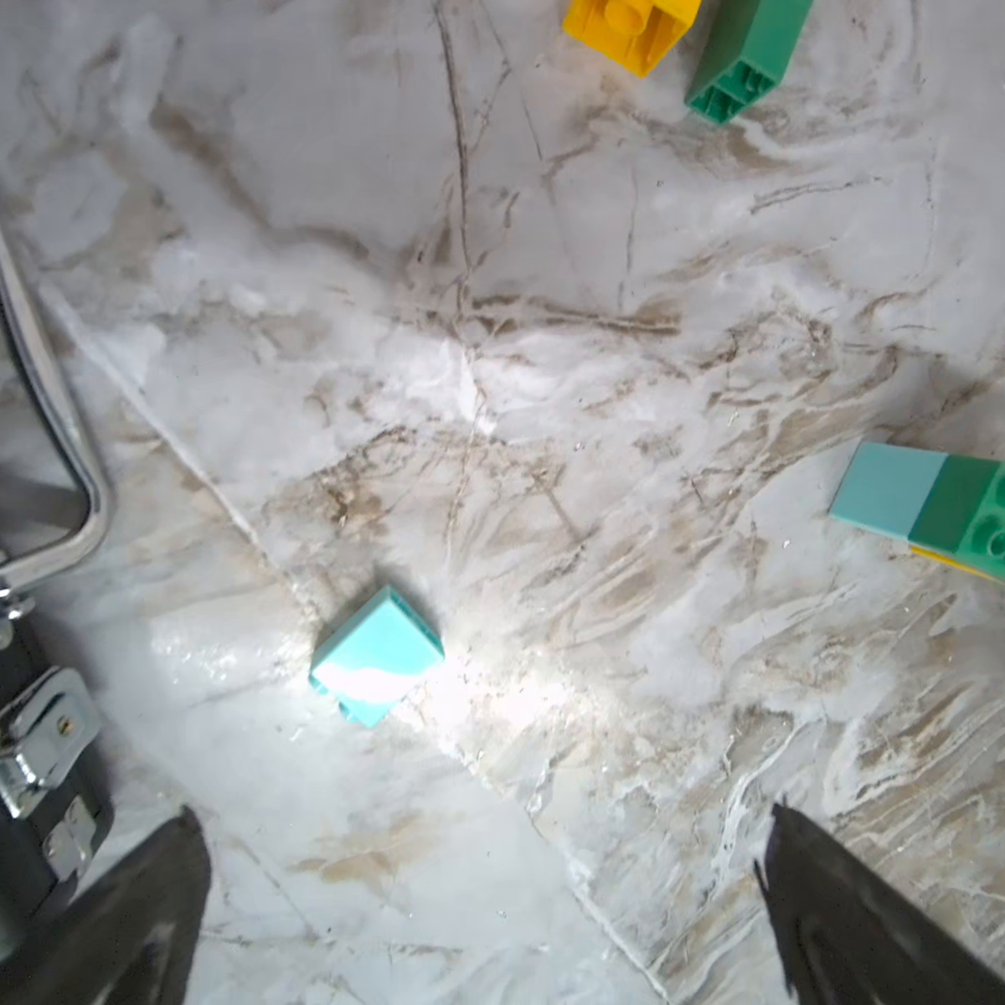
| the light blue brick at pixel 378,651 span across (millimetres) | 42 |
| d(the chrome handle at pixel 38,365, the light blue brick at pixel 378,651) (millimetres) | 138 |
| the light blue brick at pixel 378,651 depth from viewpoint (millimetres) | 204 |
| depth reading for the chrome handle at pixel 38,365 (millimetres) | 177 |
